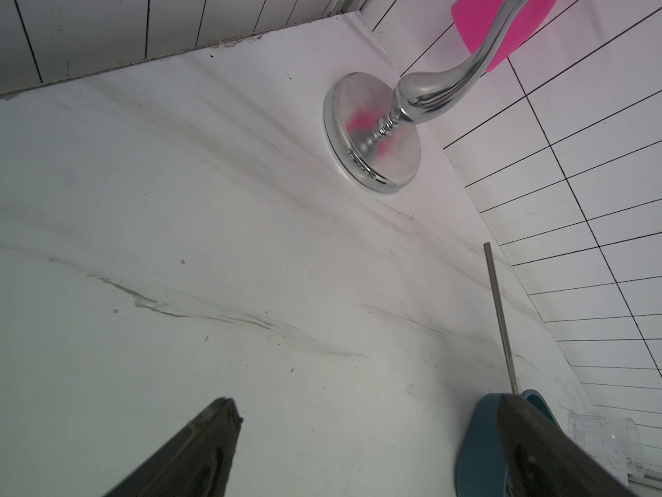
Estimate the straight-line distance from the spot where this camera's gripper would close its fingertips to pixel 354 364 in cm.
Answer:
19.5

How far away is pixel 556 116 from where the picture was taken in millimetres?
368

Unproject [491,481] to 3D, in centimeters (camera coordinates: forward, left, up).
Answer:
(27.2, -16.6, -22.5)

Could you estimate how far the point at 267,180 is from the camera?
0.273m

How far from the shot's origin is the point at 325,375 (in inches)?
10.24

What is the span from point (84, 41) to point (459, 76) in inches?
12.26

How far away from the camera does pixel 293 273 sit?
26.5cm

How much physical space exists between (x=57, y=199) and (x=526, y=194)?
1.850 ft

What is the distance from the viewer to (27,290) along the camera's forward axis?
0.568ft

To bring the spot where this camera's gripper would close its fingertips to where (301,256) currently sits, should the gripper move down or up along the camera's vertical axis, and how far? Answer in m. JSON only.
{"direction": "up", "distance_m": 0.043}

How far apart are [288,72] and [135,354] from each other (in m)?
0.290

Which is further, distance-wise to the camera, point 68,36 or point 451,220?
point 451,220

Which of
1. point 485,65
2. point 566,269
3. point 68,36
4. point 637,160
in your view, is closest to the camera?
point 68,36

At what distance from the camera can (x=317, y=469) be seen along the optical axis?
0.238 metres

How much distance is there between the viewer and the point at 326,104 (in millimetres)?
331

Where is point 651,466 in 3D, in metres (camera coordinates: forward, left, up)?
(0.588, -0.761, -0.487)

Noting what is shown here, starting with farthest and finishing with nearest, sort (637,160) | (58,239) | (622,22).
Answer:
(637,160) → (622,22) → (58,239)

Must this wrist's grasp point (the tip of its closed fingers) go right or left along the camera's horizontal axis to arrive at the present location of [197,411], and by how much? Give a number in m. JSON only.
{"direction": "left", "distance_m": 0.100}

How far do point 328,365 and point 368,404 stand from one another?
61 millimetres

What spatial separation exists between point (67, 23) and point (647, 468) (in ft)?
3.916

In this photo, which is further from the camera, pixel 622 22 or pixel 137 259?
pixel 622 22

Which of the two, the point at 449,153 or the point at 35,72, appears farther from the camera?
the point at 449,153

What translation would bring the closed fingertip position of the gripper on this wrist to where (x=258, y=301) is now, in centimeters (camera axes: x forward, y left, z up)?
(14.7, 6.9, 0.9)

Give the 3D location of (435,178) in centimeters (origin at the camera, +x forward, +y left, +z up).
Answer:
(44.6, -17.5, 10.9)

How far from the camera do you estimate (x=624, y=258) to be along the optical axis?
15.90 inches

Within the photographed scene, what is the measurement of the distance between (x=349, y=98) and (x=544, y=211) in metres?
0.371

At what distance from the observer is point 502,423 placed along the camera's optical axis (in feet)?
0.280
